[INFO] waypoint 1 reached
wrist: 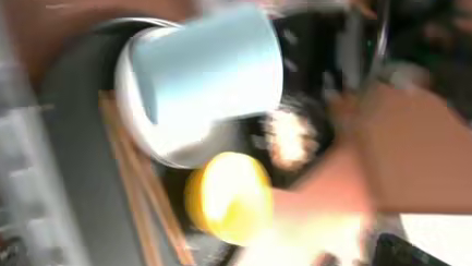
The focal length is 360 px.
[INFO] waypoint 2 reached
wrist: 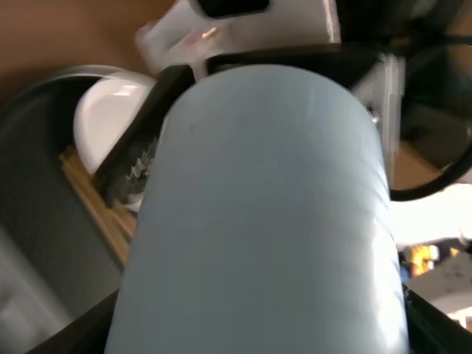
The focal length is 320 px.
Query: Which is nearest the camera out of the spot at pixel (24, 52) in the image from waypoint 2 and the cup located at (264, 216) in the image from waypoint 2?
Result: The cup located at (264, 216) in the image from waypoint 2 is closer.
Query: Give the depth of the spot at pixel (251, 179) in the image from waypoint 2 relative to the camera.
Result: It's about 3 inches away.
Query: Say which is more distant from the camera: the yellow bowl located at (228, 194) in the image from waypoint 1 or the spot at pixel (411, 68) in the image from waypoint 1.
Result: The yellow bowl located at (228, 194) in the image from waypoint 1 is farther.
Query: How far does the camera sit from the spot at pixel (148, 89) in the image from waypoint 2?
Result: It's about 18 inches away.
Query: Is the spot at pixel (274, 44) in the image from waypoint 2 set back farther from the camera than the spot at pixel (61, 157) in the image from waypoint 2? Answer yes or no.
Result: no
